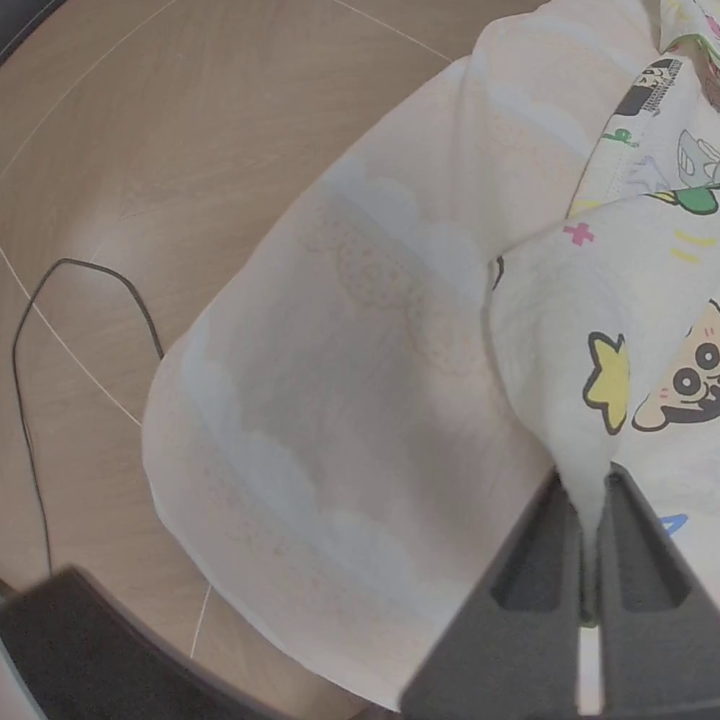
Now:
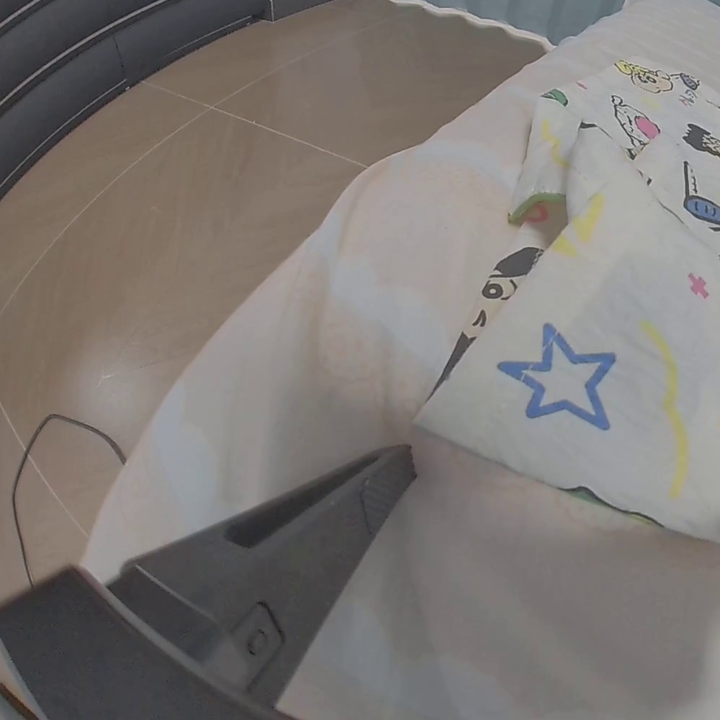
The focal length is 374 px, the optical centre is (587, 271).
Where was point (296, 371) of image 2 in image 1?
[475, 141]
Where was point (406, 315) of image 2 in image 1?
[553, 121]
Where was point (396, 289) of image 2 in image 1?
[543, 105]
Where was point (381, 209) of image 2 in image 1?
[520, 51]
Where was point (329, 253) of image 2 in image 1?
[486, 72]
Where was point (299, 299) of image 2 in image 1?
[468, 97]
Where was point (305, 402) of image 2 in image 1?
[486, 160]
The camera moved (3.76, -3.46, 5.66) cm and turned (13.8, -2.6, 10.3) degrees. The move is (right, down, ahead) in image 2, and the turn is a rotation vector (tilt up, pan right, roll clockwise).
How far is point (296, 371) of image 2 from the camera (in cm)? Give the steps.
Match in image 1: (475, 141)
Lens distortion: too large to triangulate
Depth ≈ 8.2 cm
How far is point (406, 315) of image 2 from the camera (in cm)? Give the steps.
Match in image 1: (553, 121)
Lens distortion: too large to triangulate
Depth ≈ 10.1 cm
